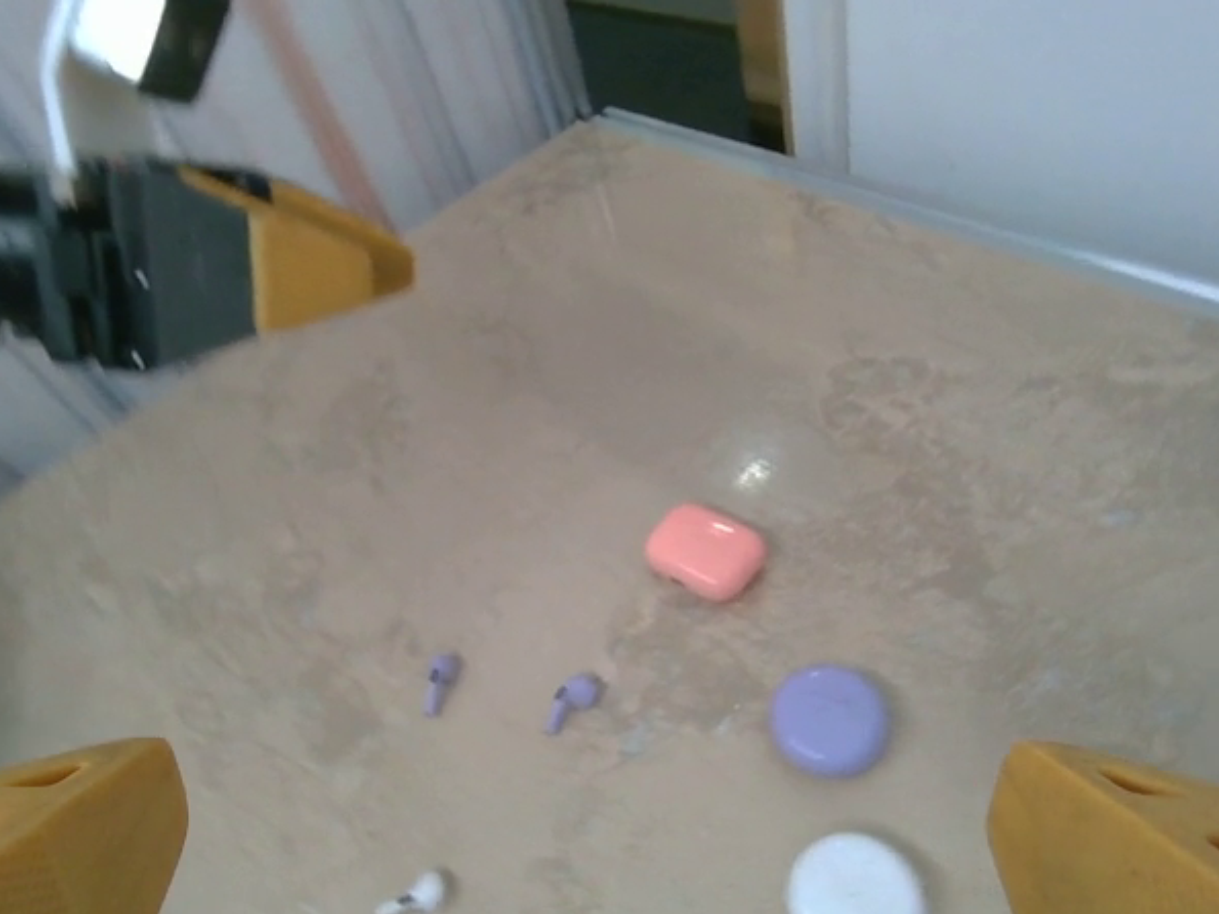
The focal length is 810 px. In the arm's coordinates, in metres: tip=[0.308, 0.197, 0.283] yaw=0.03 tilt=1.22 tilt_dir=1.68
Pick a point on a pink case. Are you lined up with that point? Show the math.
Pink case: pixel (699, 548)
Spot straight below the gripper: below the picture
Error right in the picture ≈ 0.002 m
Error up in the picture ≈ 0.223 m
Picture right, in the arm's axes = (cos(yaw), sin(yaw)) = (cos(0.03), sin(0.03)) = (1.000, 0.030)
Picture up, in the arm's axes = (-sin(yaw), cos(yaw)) = (-0.030, 1.000)
Move = error right × picture right + error up × picture up = 0.002 × (1.000, 0.030) + 0.223 × (-0.030, 1.000) = (-0.005, 0.223) m
New position = tip + move = (0.308, 0.197) + (-0.005, 0.223) = (0.303, 0.420) m
Distance to move = √((-0.005)² + 0.223²) = 0.223 m
Lined up (within 0.02 m)? 0.223 ≥ 0.02, so no
